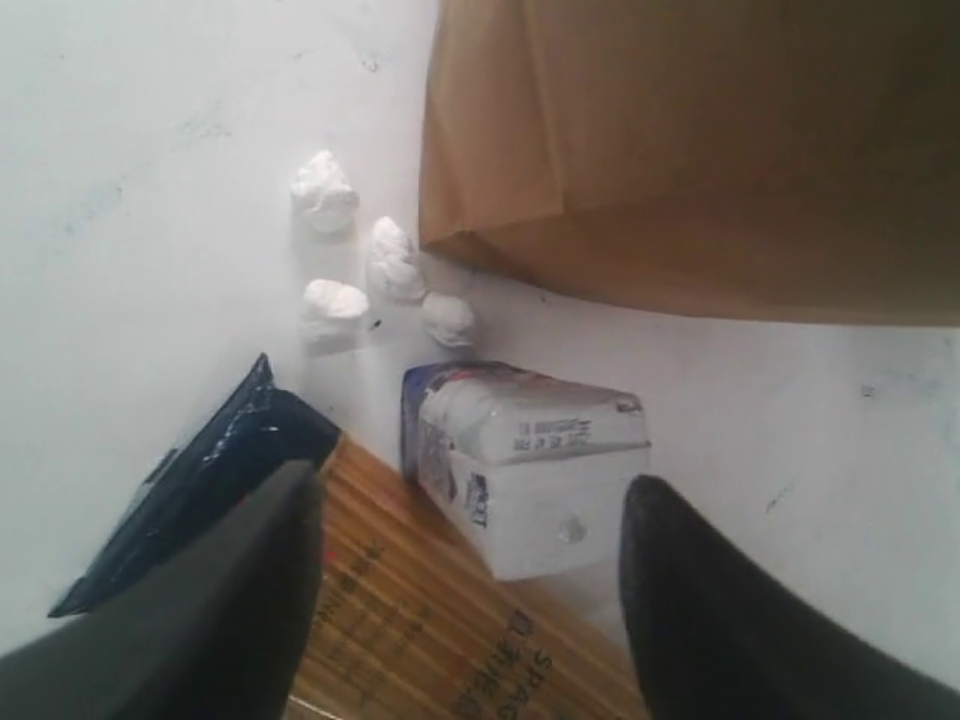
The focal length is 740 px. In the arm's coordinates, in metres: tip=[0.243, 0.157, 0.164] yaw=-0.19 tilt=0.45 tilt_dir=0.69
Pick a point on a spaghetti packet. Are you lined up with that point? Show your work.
Spaghetti packet: pixel (435, 632)
Where the gripper would land: (344, 405)
Error right in the image ≈ 0.028 m
Error up in the image ≈ -0.074 m
Image right, in the arm's axes = (cos(yaw), sin(yaw)) = (cos(-0.19), sin(-0.19)) = (0.982, -0.189)
Image up, in the arm's axes = (-sin(yaw), cos(yaw)) = (0.189, 0.982)
Move = error right * image right + error up * image up = 0.028 * (0.982, -0.189) + (-0.074) * (0.189, 0.982) = (0.014, -0.078) m
Goal = tip + move = (0.243, 0.157) + (0.014, -0.078) = (0.257, 0.079) m
Length of the move = sqrt(0.014^2 + (-0.078)^2) = 0.079 m
Lined up (within 0.02 m)? 0.079 >= 0.02, so no
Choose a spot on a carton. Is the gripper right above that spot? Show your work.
Carton: pixel (524, 464)
Where the gripper would land: (344, 405)
Error right in the image ≈ 0.025 m
Error up in the image ≈ 0.000 m
Image right, in the arm's axes = (cos(yaw), sin(yaw)) = (cos(-0.19), sin(-0.19)) = (0.982, -0.189)
Image up, in the arm's axes = (-sin(yaw), cos(yaw)) = (0.189, 0.982)
Move = error right * image right + error up * image up = 0.025 * (0.982, -0.189) + 0.000 * (0.189, 0.982) = (0.025, -0.005) m
Goal = tip + move = (0.243, 0.157) + (0.025, -0.005) = (0.268, 0.152) m
Length of the move = sqrt(0.025^2 + (-0.005)^2) = 0.025 m
Lined up (within 0.02 m)? 0.025 >= 0.02, so no
